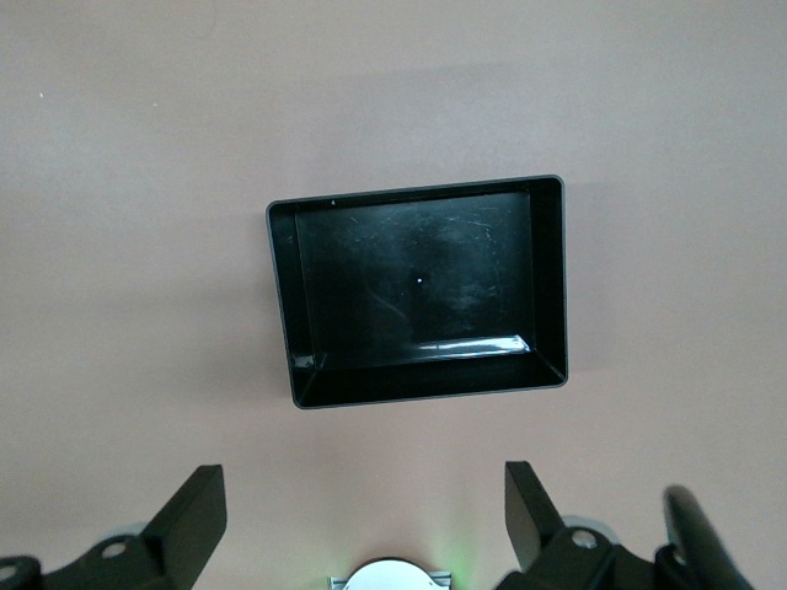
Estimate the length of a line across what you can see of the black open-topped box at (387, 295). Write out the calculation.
True size ≈ 33.4 cm
Opposite edges: (280, 305), (563, 280)
Size in pixels = √((563 - 280)² + (305 - 280)²) = 284 px
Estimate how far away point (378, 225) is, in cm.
61.3
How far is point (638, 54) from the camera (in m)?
0.569
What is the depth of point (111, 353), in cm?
64.8
